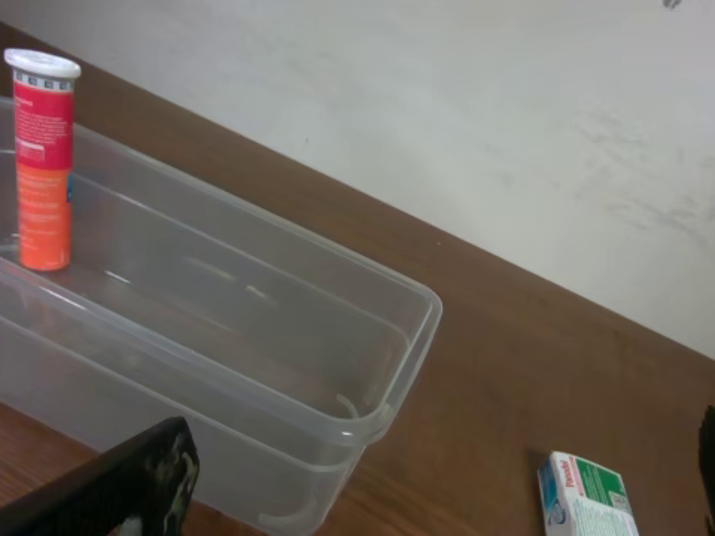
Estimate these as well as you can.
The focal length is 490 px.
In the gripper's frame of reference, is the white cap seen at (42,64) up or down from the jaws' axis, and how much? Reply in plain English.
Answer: In the tool frame, the vertical correction needed to align with the white cap seen at (42,64) is 6.2 cm up.
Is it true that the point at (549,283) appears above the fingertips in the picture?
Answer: Yes.
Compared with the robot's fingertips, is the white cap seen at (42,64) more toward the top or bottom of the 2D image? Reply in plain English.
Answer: The white cap seen at (42,64) is closer to the top edge than the robot's fingertips.
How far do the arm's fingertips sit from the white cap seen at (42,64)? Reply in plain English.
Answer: The white cap seen at (42,64) sits 31.6 cm from the gripper's fingertips.
